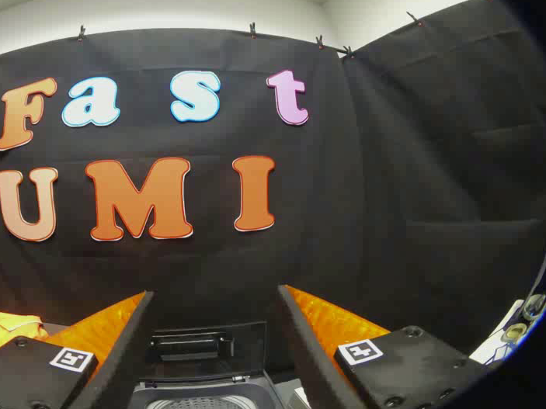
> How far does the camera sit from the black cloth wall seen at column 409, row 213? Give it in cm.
100.2 cm
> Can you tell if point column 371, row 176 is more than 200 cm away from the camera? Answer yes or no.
no
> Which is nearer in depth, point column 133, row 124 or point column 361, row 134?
point column 133, row 124
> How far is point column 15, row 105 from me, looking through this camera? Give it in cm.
55.0 cm
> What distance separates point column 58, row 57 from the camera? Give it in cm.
60.7 cm
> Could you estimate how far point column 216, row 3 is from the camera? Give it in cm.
94.2 cm
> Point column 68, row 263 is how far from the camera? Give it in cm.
70.6 cm
